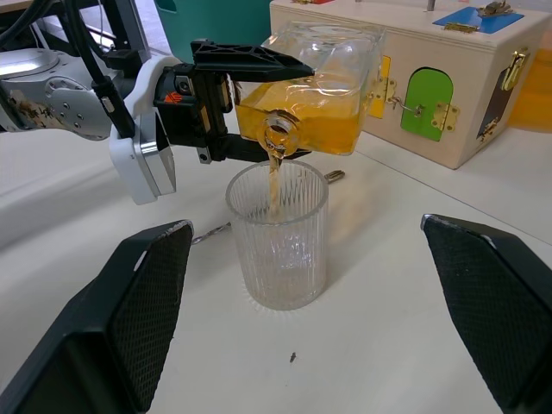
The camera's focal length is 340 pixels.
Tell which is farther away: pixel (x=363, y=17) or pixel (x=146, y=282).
pixel (x=363, y=17)
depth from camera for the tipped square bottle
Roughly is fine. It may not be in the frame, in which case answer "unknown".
22 cm
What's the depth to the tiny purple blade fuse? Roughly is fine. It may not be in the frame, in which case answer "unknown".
unknown
